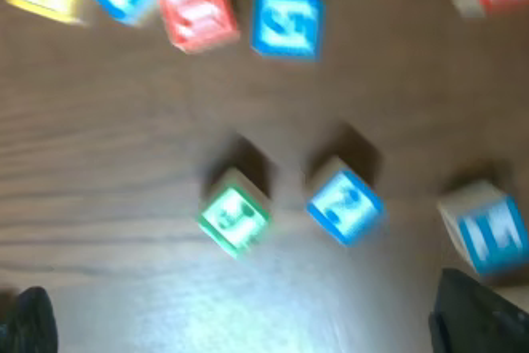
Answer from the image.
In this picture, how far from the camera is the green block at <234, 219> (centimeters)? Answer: approximately 27 cm
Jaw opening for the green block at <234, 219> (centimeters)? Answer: approximately 3 cm
